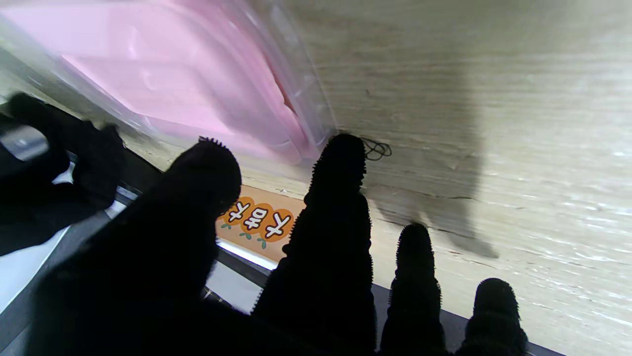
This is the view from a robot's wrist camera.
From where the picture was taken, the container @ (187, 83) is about 5 in away.
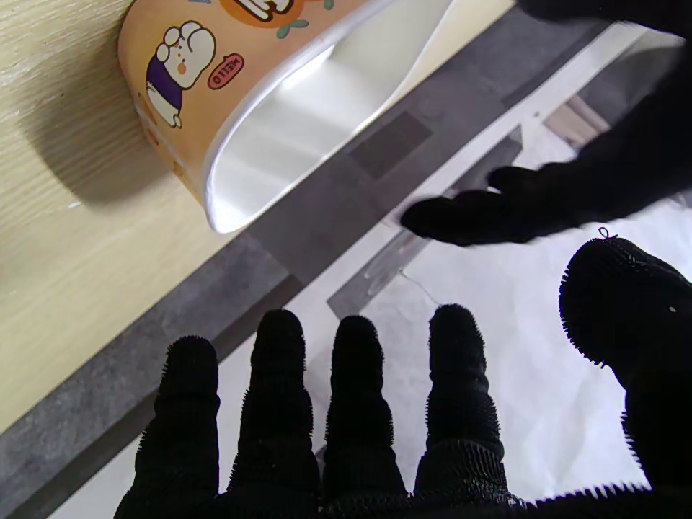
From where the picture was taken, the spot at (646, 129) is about 5 in away.
